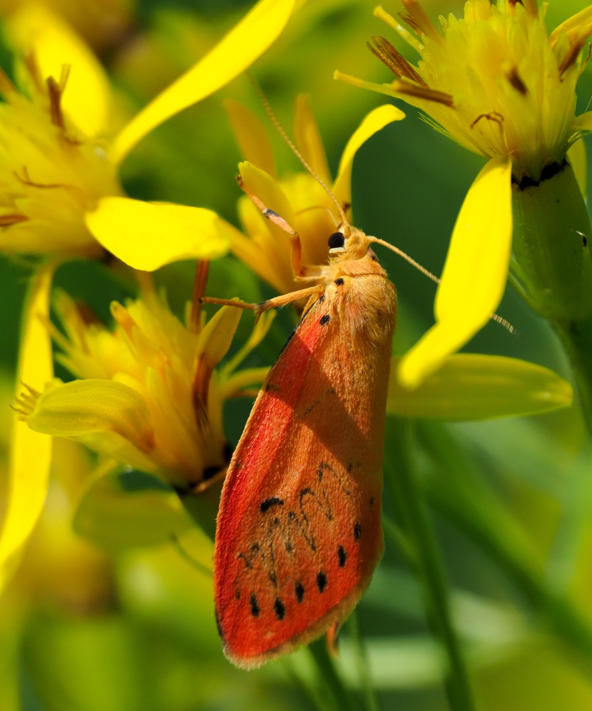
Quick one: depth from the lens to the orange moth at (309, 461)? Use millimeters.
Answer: about 46 millimeters
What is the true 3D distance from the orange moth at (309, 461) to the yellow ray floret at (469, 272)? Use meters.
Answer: about 0.010 meters
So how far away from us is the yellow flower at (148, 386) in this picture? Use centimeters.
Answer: about 4.7 centimeters
